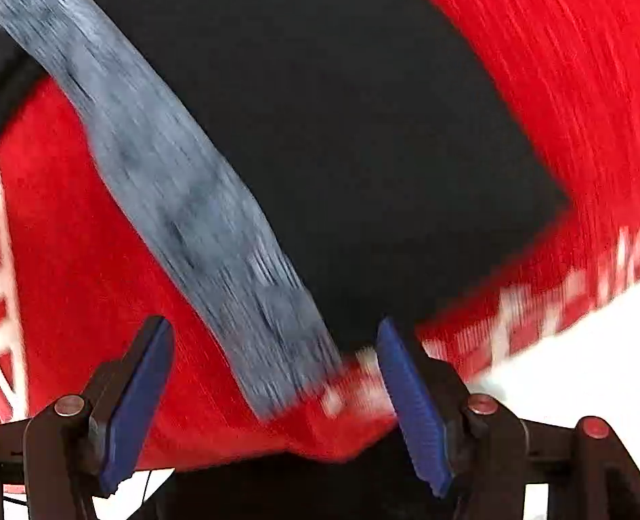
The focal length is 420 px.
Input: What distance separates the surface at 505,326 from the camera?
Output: 15.6 centimetres.
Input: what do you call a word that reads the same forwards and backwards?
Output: A word that reads the same both ways is called a palindrome.
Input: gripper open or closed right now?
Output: open
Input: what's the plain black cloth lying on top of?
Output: the red fabric
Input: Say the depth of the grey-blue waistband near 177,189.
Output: 16.2 centimetres.
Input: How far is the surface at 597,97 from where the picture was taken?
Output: 12.6 centimetres.
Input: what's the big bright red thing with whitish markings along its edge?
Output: a piece of red fabric
